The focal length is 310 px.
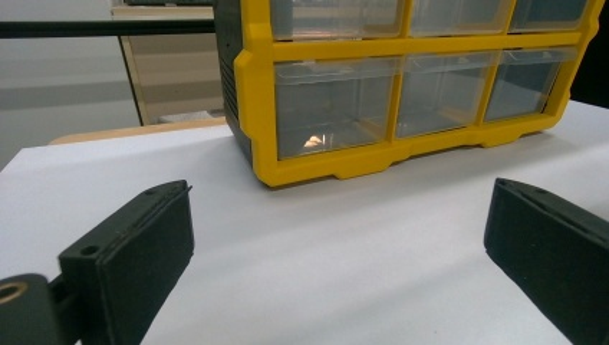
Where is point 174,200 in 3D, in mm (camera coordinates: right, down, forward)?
(-35, 7, 83)

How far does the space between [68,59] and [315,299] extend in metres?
1.348

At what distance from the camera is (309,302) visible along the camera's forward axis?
0.175 metres

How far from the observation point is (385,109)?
0.959 feet

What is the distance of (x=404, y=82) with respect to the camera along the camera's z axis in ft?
0.937

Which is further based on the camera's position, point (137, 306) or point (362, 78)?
point (362, 78)

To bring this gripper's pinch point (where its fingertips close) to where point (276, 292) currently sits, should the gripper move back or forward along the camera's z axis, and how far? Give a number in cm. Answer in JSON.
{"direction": "forward", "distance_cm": 6.7}

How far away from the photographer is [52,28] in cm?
81.8

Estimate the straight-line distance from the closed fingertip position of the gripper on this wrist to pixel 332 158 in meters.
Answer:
0.166

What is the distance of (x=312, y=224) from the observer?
23.6 cm

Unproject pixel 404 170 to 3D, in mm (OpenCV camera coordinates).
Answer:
(100, -3, 313)

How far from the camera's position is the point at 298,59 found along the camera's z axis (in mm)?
227

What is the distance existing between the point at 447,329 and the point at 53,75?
1.423 metres

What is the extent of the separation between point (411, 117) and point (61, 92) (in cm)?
131.7

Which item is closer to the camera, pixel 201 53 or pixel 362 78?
pixel 362 78

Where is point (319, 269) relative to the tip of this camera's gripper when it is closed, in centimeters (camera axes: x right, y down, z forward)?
(0.0, 5.3, 8.3)

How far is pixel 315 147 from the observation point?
0.922ft

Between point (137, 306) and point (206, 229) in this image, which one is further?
point (206, 229)

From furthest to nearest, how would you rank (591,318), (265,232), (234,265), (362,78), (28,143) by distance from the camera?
1. (28,143)
2. (362,78)
3. (265,232)
4. (234,265)
5. (591,318)

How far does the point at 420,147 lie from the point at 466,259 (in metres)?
0.142

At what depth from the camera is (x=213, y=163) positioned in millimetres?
322

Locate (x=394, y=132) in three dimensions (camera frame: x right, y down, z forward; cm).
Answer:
(8.6, -3.9, 30.2)

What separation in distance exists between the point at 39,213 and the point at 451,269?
1.010ft

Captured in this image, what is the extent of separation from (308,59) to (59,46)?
1261 mm

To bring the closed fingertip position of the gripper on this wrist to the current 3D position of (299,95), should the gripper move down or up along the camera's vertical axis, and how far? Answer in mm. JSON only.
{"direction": "up", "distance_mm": 70}

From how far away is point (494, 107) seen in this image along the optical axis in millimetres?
355

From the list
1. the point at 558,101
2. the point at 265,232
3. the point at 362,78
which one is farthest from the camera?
the point at 558,101
